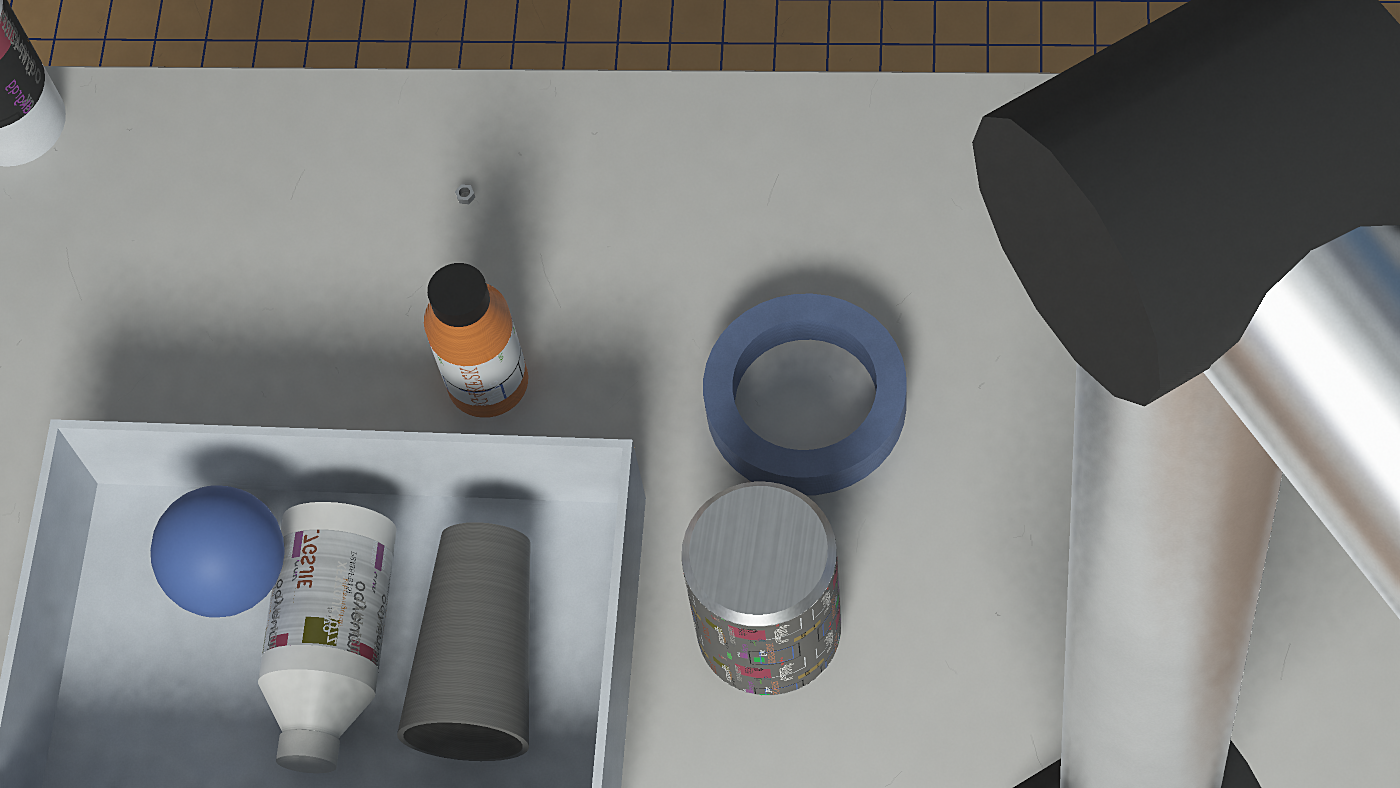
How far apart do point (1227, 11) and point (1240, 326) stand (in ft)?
0.257

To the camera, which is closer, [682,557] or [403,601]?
[682,557]

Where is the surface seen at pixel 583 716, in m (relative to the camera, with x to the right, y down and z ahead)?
(-0.059, 0.163, 1.302)

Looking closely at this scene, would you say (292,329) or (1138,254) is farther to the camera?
(292,329)

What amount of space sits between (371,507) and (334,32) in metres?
1.018

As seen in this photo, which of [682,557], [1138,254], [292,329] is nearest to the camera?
[1138,254]

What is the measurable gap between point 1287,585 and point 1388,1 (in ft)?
3.478

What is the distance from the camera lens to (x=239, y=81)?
1.485 metres

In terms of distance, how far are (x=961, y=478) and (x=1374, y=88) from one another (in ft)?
2.411

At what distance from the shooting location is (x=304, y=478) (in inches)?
53.19

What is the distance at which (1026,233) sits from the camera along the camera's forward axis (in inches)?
26.18

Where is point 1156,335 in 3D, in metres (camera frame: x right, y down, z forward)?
(0.110, -0.014, 0.617)

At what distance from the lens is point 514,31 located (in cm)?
227.8

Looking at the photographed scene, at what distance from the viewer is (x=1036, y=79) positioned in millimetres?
1447

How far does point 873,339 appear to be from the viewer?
135.8cm

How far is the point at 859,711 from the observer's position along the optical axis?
51.03 inches

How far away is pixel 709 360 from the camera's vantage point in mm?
1360
